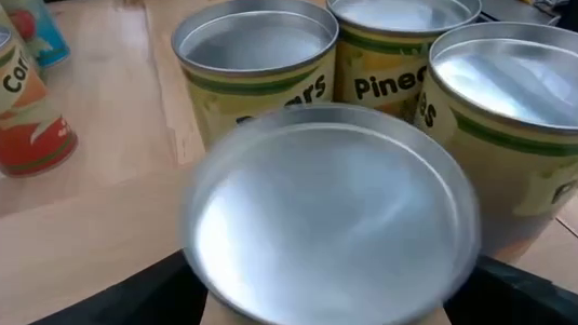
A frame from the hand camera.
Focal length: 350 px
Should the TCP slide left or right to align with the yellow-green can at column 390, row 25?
right
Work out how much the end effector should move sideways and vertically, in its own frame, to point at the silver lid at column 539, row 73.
right 7.3 centimetres, then up 5.2 centimetres
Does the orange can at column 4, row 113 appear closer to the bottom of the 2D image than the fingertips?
nope
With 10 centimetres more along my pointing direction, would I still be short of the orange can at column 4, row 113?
yep
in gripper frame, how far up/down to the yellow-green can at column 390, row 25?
up 7.0 centimetres
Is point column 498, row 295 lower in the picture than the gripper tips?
yep
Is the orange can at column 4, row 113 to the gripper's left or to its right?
left
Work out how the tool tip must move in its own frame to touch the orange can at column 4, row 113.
left 22.3 centimetres, then up 2.1 centimetres, then forward 16.2 centimetres
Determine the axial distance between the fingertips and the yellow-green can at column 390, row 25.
6.6 centimetres
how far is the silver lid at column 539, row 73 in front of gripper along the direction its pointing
2.9 centimetres
